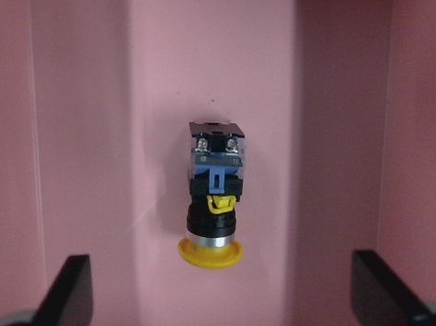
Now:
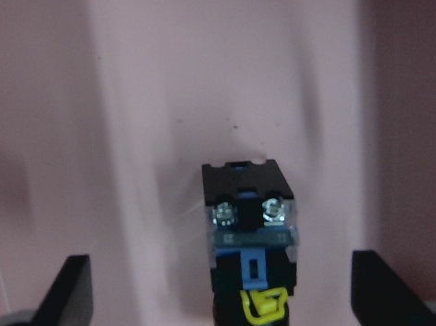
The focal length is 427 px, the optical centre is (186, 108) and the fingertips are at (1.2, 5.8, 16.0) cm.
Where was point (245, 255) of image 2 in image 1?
[212, 172]
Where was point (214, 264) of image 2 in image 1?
[193, 176]
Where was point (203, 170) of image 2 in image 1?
[190, 124]
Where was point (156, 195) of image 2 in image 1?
[157, 141]
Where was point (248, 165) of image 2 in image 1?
[218, 124]
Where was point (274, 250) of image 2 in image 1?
[230, 169]
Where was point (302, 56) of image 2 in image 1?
[258, 59]
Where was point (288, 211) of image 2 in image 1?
[240, 146]
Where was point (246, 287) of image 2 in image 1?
[210, 192]
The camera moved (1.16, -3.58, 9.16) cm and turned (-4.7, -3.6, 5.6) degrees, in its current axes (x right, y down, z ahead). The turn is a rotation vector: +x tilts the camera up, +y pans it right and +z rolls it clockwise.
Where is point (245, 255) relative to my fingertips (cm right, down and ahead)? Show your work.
Match in image 1: (212, 172)
Lens distortion: small
Without the rotation = (212, 172) rotated by (4.7, 3.6, -5.6) degrees = (243, 133)
Parallax in y = 133 - 255 = -122 px
Pixels from centre = 133 - 108 = 25 px
Depth = (focal length · move down - pixels from centre · move ahead) / parallax = (427 · (-3.58) - 25 · 9.16) / (-122) = (-1528.66 - 229) / (-122) = -1757.66 / (-122) = 14.4 cm
Right of the camera = (x - centre x) · depth / focal length = (245 - 186) · 14.4 / 427 = 2.0 cm
Down from the camera = (y - centre y) · depth / focal length = (255 - 108) · 14.4 / 427 = 5.0 cm
Offset = (right, down, depth) - fingertips = (2.0, 5.0, 14.4) - (1.2, 5.8, 16.0) = (0.8, -0.8, -1.6) cm
Between the fingers? yes
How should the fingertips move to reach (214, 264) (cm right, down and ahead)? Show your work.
Match in image 1: (193, 176)
Lens distortion: small
Without the rotation = (193, 176) rotated by (4.7, 3.6, -5.6) degrees = (225, 138)
Parallax in y = 138 - 264 = -126 px
Pixels from centre = 138 - 108 = 30 px
Depth = (focal length · move down - pixels from centre · move ahead) / parallax = (427 · (-3.58) - 30 · 9.16) / (-126) = (-1528.66 - 274.8) / (-126) = -1803.46 / (-126) = 14.3 cm
Right of the camera = (x - centre x) · depth / focal length = (214 - 186) · 14.3 / 427 = 0.9 cm
Down from the camera = (y - centre y) · depth / focal length = (264 - 108) · 14.3 / 427 = 5.2 cm
Offset = (right, down, depth) - fingertips = (0.9, 5.2, 14.3) - (1.2, 5.8, 16.0) = (-0.3, -0.6, -1.7) cm
Between the fingers? yes
